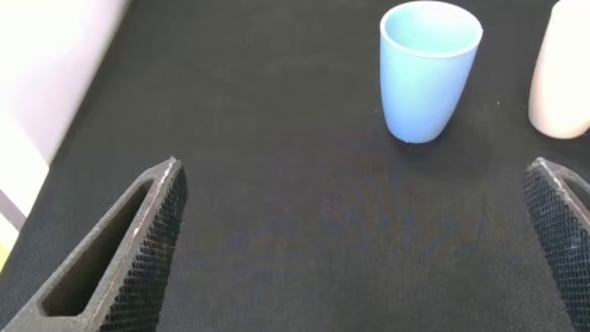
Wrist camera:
Question: depth of the spot at [341, 184]
A rough figure will do.
Answer: Its depth is about 15 inches.

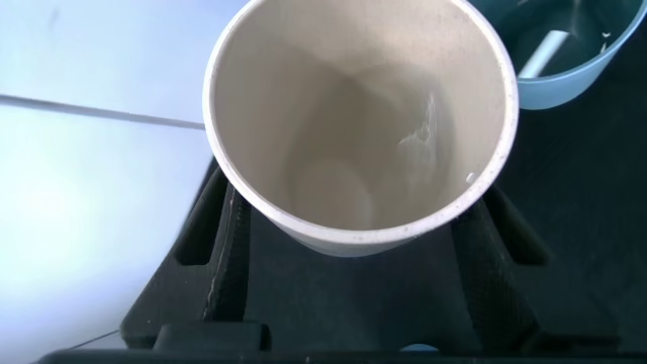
Question: depth of the spot at [40, 66]
A rough figure will do.
Answer: Its depth is about 10 inches.

